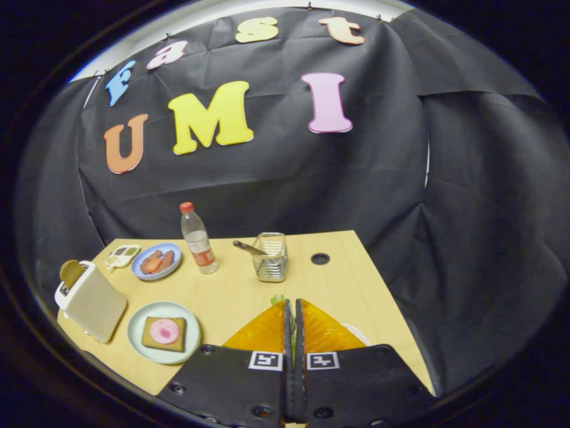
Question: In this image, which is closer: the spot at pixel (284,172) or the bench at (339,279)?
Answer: The bench at (339,279).

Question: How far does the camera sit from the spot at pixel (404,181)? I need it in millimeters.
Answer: 665 millimeters.

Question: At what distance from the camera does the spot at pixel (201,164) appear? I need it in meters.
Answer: 0.706 meters.

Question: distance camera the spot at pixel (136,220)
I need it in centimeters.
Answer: 75.5 centimeters.

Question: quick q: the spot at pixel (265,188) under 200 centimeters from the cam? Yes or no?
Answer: Yes.

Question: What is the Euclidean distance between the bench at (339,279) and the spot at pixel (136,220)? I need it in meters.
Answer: 0.968 meters.

